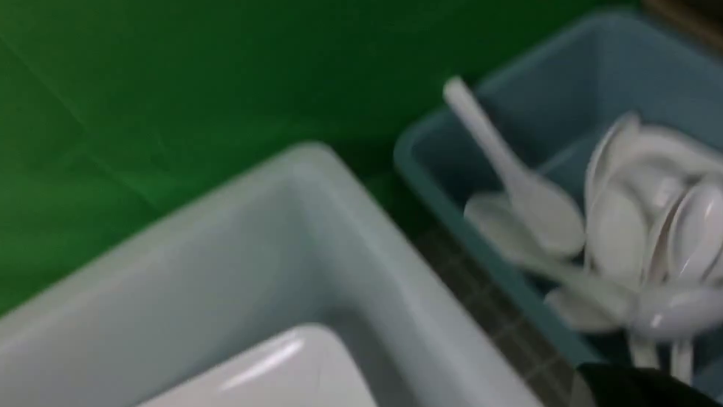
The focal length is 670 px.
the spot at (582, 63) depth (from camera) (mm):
567
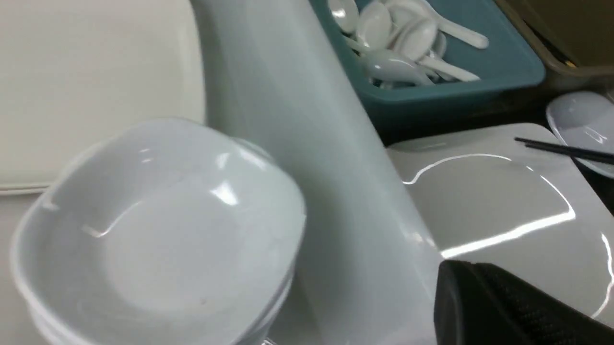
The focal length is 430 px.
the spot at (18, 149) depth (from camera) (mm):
358
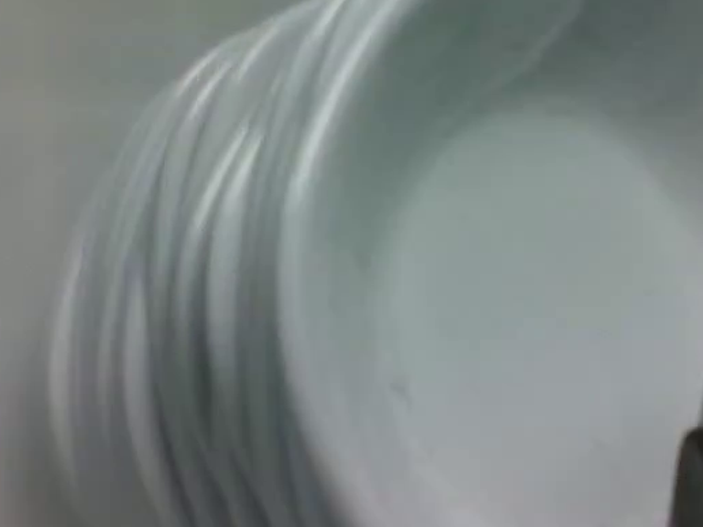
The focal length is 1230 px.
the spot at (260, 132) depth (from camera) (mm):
181
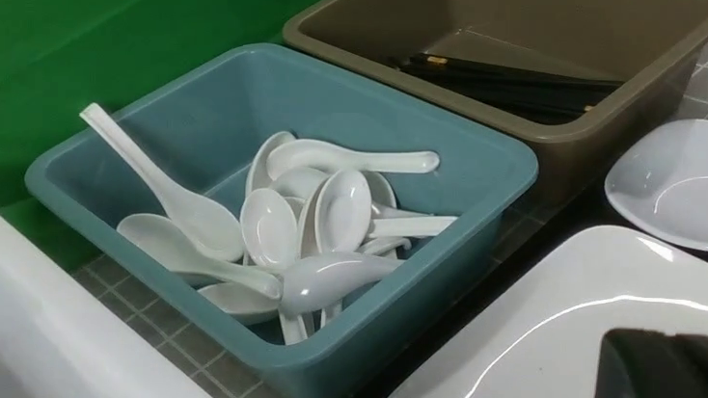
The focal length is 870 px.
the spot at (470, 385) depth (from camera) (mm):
511
